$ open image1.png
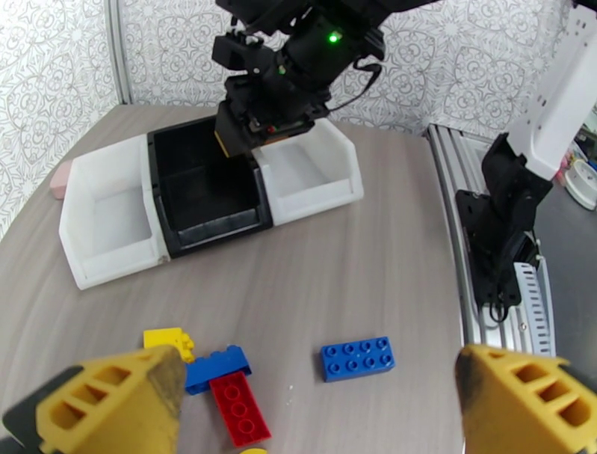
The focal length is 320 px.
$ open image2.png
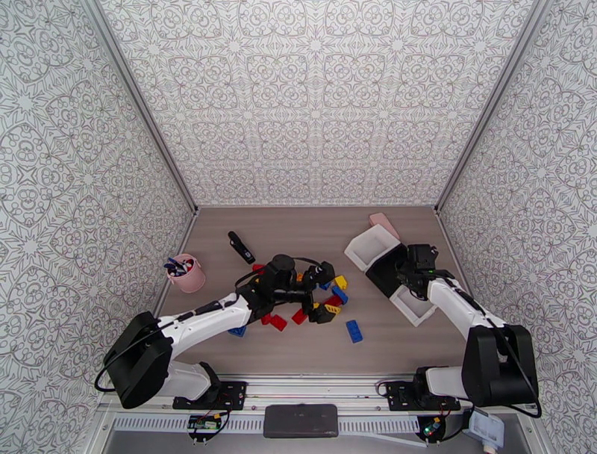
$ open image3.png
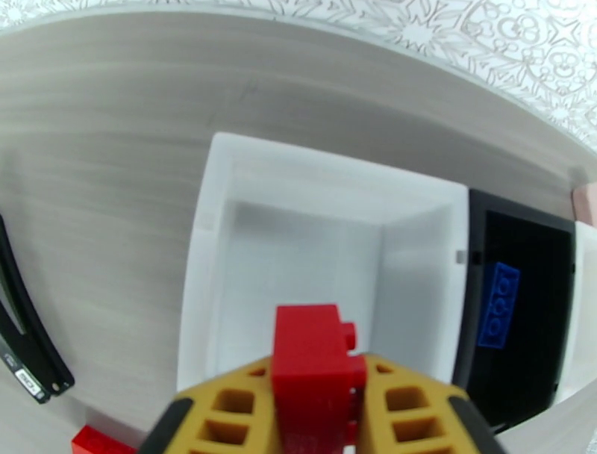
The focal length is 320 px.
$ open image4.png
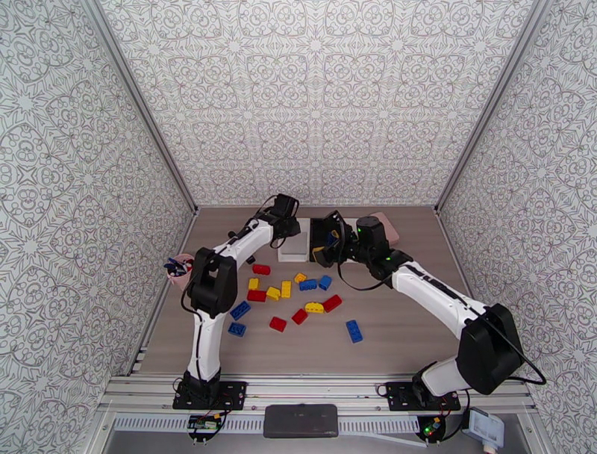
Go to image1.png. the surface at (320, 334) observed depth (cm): 28.9
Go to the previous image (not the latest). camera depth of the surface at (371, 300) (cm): 19.7
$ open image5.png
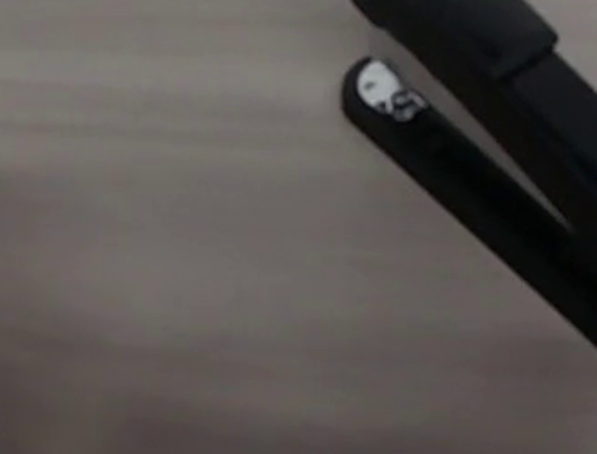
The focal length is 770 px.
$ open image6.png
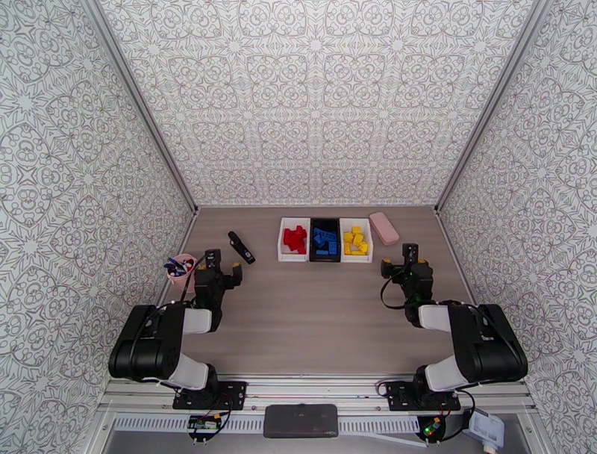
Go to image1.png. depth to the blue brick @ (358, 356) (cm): 25.6
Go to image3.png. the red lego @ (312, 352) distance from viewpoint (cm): 6.9
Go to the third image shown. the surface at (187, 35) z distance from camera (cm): 19.8
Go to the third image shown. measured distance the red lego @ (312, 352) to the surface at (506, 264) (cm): 20.1
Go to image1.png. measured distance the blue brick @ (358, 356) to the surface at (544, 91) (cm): 32.6
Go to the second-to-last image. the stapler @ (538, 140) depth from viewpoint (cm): 17.6
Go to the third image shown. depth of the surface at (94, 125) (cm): 17.2
